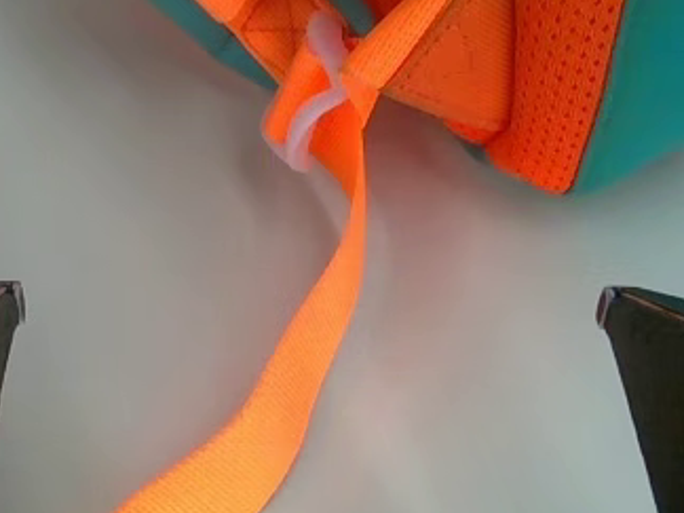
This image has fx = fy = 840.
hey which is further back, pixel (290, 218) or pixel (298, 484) Pixel (290, 218) sits farther back.
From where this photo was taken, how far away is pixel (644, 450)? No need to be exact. Roughly 0.10 meters from the viewpoint.
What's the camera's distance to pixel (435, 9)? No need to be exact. Pixel (435, 9) sits about 0.15 meters away.
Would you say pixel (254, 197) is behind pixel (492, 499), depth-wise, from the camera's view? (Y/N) Y.
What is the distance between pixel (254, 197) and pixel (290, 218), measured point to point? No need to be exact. It comes to 0.01 meters.
